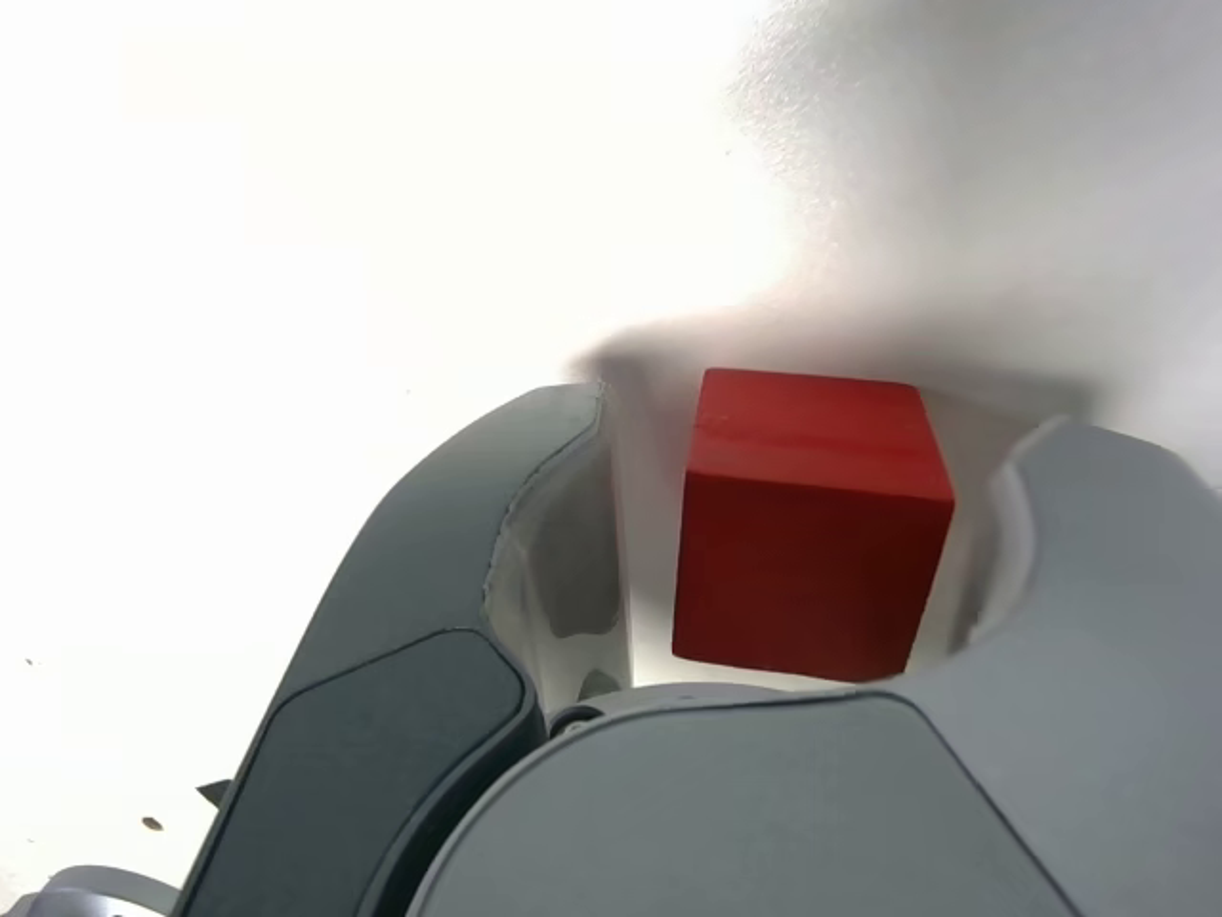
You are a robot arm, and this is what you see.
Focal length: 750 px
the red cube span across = 3.9 cm
